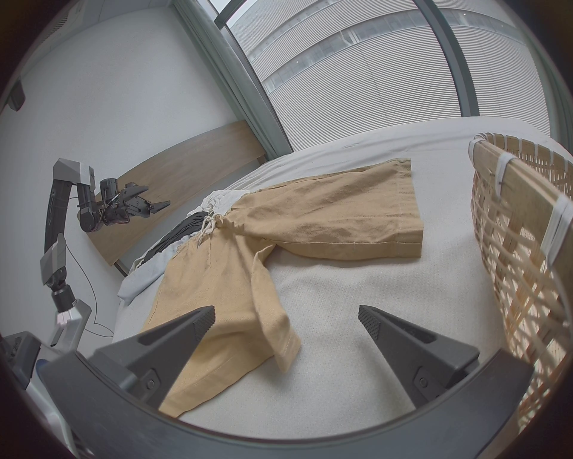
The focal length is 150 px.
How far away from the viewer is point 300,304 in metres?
0.13

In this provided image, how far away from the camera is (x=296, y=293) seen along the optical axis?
0.466 ft

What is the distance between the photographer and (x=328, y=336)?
96mm

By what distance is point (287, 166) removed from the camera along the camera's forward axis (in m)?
0.69

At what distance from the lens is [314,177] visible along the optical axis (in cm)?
37.2

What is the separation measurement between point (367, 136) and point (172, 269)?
915 millimetres

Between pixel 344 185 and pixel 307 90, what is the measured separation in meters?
1.18

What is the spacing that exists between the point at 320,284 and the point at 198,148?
125.7cm

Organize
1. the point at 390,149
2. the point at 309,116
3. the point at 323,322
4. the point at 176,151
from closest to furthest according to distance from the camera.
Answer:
the point at 323,322, the point at 390,149, the point at 176,151, the point at 309,116

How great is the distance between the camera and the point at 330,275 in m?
0.14

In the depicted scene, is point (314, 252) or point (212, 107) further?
point (212, 107)

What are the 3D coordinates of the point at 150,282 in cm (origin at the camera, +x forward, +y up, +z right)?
(34.3, -15.1, -39.5)

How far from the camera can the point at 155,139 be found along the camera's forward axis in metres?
0.78

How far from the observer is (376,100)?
0.71 metres

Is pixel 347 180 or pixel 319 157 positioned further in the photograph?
pixel 319 157

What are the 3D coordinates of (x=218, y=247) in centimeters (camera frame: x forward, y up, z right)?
(30.8, -3.7, -14.4)

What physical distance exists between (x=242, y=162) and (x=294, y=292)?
1299 millimetres

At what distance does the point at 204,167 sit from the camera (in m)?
1.00

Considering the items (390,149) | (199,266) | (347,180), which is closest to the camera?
(347,180)

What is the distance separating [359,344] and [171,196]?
1148 millimetres

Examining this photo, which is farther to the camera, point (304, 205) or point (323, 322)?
point (304, 205)

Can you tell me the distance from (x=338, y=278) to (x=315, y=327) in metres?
0.05

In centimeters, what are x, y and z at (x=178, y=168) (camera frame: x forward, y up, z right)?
(87.9, 41.8, -73.3)
